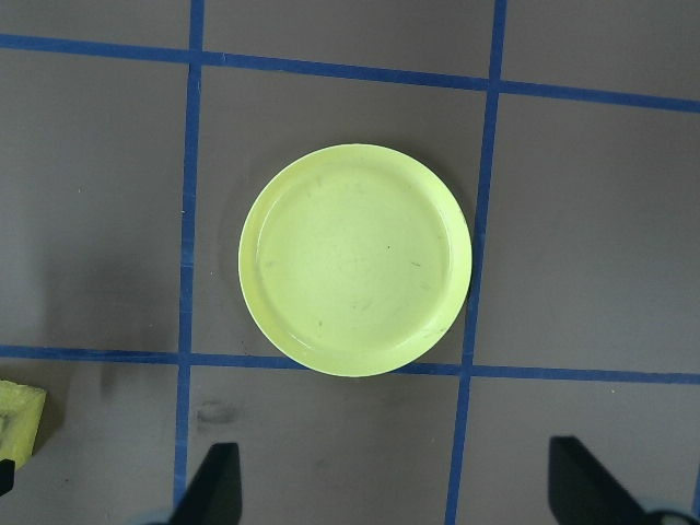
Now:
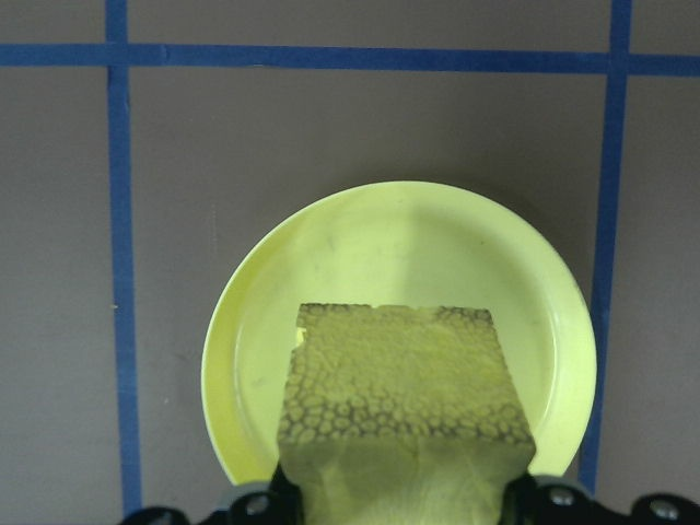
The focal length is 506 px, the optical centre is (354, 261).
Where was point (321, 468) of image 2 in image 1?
moved
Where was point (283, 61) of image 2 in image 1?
[296, 69]
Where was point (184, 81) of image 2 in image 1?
[235, 76]
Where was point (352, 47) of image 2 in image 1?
[338, 64]
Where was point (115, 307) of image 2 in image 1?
[183, 212]
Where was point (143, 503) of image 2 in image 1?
[192, 339]
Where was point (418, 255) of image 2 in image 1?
[370, 191]
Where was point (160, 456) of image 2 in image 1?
[204, 309]
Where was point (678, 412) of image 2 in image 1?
[523, 299]
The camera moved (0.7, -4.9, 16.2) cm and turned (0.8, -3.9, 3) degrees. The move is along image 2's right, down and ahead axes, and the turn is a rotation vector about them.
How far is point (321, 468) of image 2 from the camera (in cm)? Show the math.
Match in image 1: it moved, so can't triangulate
Depth ≈ 11.3 cm
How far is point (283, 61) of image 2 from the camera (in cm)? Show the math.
Match in image 1: (296, 69)
Lens distortion: small
Corrected for the turn = (296, 69) rotated by (-0.8, 3.9, -3) degrees = (321, 81)
Disparity in x = 321 − 283 = 38 px
Pixels from centre = 321 − 354 = -33 px
Depth = (focal length × move right − pixels from centre × move ahead) ÷ disparity = (506 × 0.7 − (-33) × 16.2) ÷ 38 = (354.2 − (-534.6)) ÷ 38 = 888.8 ÷ 38 = 23.4 cm
